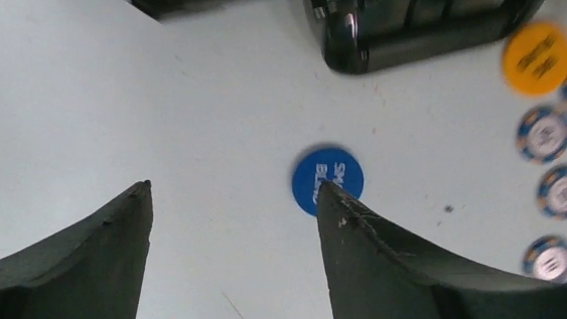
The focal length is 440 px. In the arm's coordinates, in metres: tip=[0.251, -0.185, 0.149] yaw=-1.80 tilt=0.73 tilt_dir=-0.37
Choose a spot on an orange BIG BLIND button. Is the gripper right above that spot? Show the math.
Orange BIG BLIND button: pixel (538, 53)
Spot straight below the gripper: (209, 134)
Error right in the picture ≈ 0.221 m
Error up in the picture ≈ 0.051 m
Picture right, in the arm's axes = (cos(yaw), sin(yaw)) = (cos(-1.80), sin(-1.80)) = (-0.227, -0.974)
Picture up, in the arm's axes = (-sin(yaw), cos(yaw)) = (0.974, -0.227)
Move = error right · picture right + error up · picture up = 0.221 · (-0.227, -0.974) + 0.051 · (0.974, -0.227) = (0.000, -0.227) m
New position = tip + move = (0.251, -0.185) + (0.000, -0.227) = (0.251, -0.412) m
Distance to move = √(0.000² + (-0.227)²) = 0.227 m
Lined up (within 0.02 m)? 0.227 ≥ 0.02, so no
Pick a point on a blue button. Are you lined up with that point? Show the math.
Blue button: pixel (327, 165)
Spot straight below the gripper: (209, 134)
Error right in the picture ≈ 0.077 m
Error up in the picture ≈ -0.022 m
Picture right, in the arm's axes = (cos(yaw), sin(yaw)) = (cos(-1.80), sin(-1.80)) = (-0.227, -0.974)
Picture up, in the arm's axes = (-sin(yaw), cos(yaw)) = (0.974, -0.227)
Move = error right · picture right + error up · picture up = 0.077 · (-0.227, -0.974) + (-0.022) · (0.974, -0.227) = (-0.039, -0.070) m
New position = tip + move = (0.251, -0.185) + (-0.039, -0.070) = (0.212, -0.255) m
Distance to move = √((-0.039)² + (-0.070)²) = 0.080 m
Lined up (within 0.02 m)? 0.080 ≥ 0.02, so no
